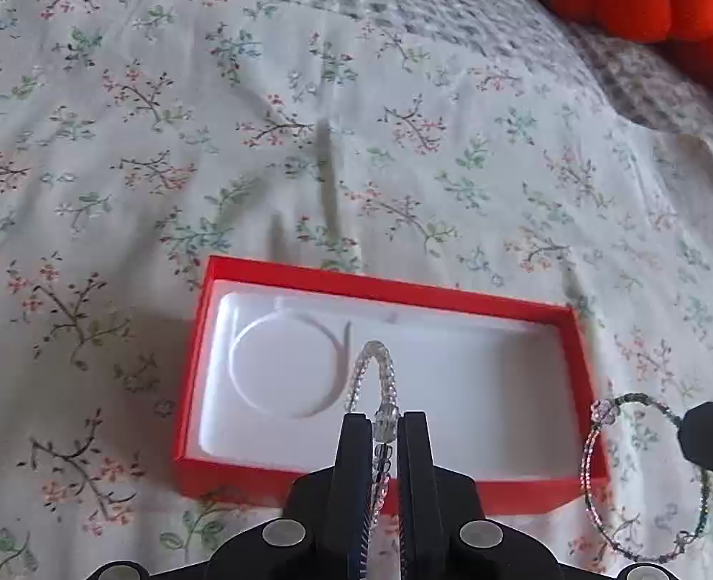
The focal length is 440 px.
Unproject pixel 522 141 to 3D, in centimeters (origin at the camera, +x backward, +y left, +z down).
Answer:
(-45.0, -15.0, -13.5)

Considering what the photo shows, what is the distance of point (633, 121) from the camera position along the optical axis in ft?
1.867

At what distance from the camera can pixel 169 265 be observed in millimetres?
276

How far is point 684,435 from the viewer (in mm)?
132

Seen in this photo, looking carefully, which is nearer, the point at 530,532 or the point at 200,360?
the point at 200,360

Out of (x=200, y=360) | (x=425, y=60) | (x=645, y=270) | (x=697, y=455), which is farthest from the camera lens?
(x=425, y=60)

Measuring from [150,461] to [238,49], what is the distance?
31.9cm

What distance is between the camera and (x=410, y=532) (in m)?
0.080

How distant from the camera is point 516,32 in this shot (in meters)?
0.554

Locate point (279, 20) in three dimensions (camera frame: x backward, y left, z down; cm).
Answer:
(-40.4, 6.8, -22.7)

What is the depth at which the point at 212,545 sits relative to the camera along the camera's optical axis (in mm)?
207

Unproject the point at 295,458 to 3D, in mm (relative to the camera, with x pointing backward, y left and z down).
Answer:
(-205, 25, 67)

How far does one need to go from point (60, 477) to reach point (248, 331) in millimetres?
111

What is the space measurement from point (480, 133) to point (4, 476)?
1.404ft

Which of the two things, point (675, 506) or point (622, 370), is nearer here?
point (675, 506)

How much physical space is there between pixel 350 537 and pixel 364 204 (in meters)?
0.283

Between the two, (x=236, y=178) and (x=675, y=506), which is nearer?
(x=675, y=506)

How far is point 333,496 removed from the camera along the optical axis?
0.091 metres

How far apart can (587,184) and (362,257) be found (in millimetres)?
265

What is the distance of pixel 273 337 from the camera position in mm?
236

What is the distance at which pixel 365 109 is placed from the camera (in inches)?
16.49

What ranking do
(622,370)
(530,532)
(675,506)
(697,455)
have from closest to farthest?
(697,455) → (530,532) → (675,506) → (622,370)

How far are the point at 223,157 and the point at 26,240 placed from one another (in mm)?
153
